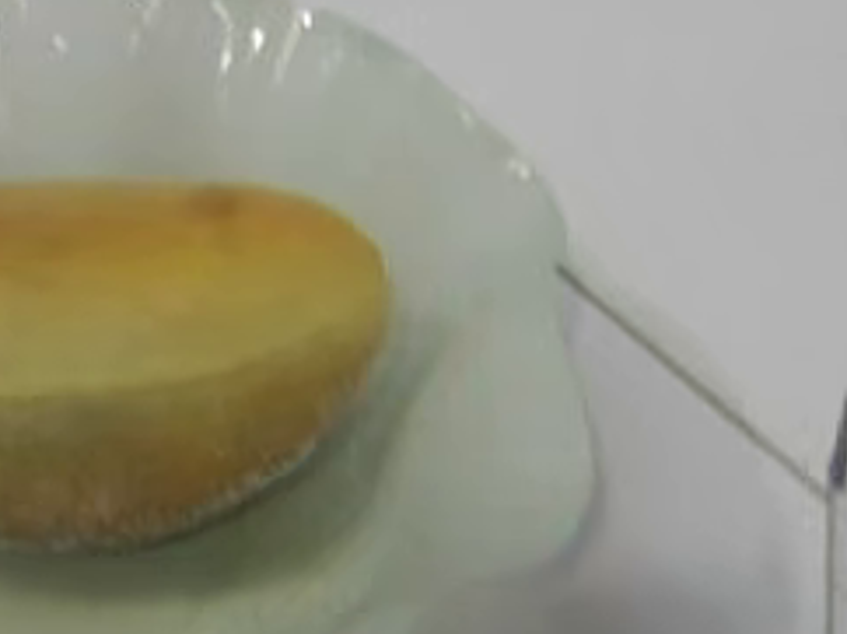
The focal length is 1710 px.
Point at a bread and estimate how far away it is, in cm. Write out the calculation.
Pixel: (47, 366)
Edge pixels: (61, 183), (61, 548)
Apparent size = 548 - 183 = 365 px
Real size: about 6.7 cm
Depth = focal length * real size / apparent size = 1710 * 6.7 / 365 = 31.4 cm
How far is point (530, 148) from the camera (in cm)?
42.8
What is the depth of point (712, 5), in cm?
46.9
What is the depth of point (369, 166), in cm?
36.1
